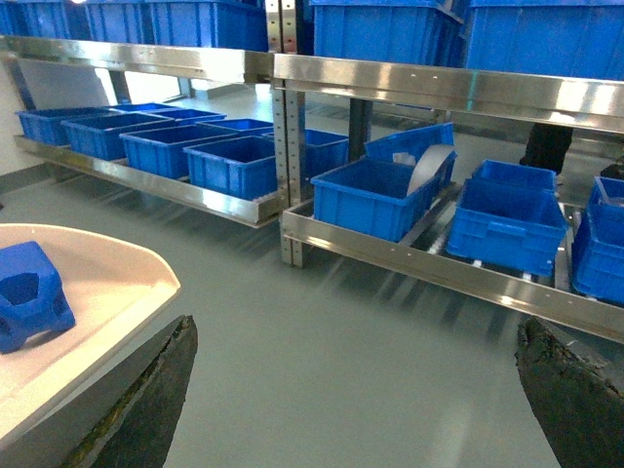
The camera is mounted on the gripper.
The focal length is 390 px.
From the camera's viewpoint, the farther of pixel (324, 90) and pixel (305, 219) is pixel (305, 219).
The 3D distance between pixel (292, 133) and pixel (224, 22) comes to 0.42 meters.
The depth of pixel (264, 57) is 1.29 meters.
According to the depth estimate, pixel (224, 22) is 1.29 meters from the camera.
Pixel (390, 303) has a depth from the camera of 1.58 meters.
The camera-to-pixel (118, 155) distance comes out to 2.04 meters.
